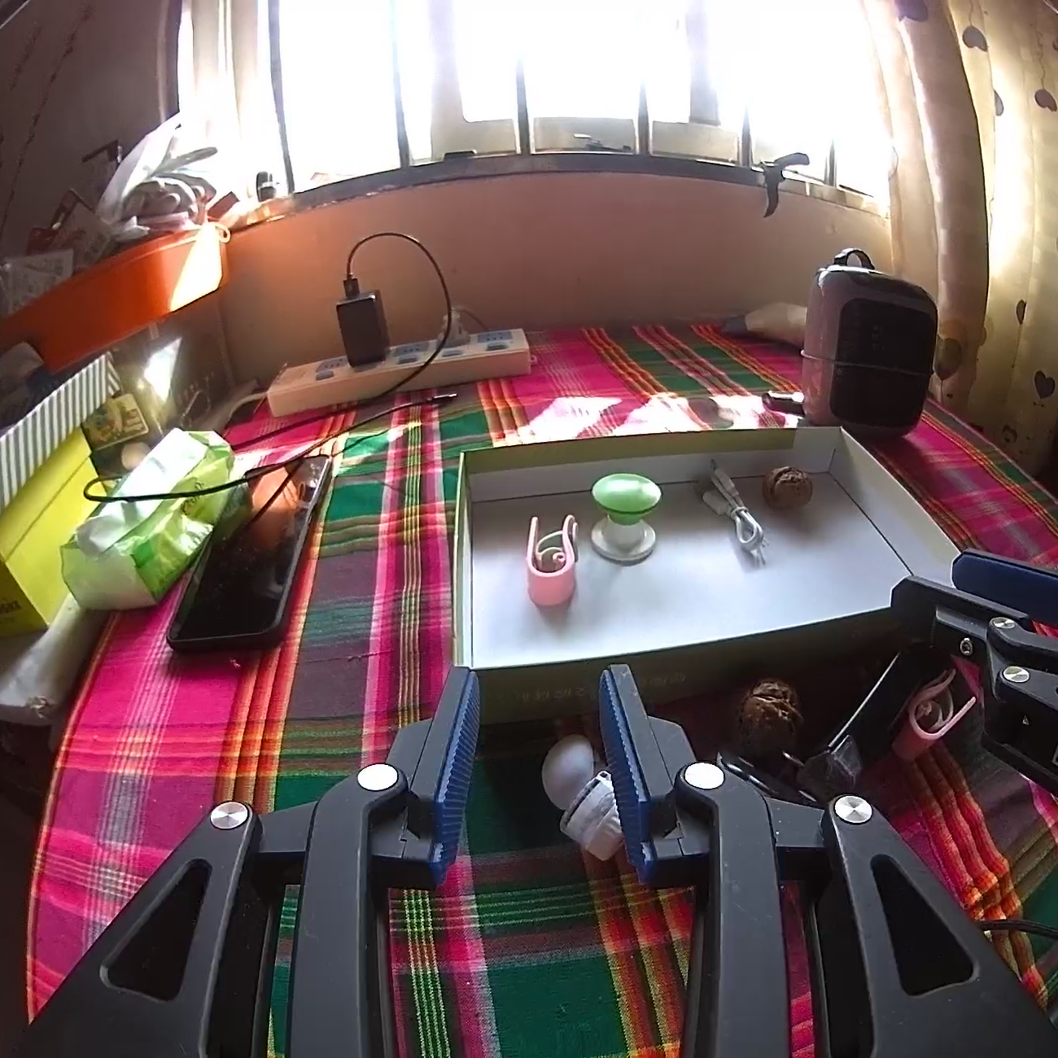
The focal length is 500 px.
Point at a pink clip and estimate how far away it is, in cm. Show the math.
Location: (548, 560)
Edge pixels: (526, 561), (576, 561)
Size in pixels = 576 − 526 = 50 px
Actual size ≈ 2.3 cm
Depth = focal length × actual size ÷ size in pixels = 500 × 2.3 ÷ 50 = 23.0 cm
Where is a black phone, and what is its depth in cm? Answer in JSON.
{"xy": [237, 592], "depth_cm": 23.0}
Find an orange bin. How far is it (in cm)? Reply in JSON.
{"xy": [151, 291], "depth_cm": 30.0}
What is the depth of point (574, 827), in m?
0.133
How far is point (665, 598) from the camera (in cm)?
22.4
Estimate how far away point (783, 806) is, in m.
0.072
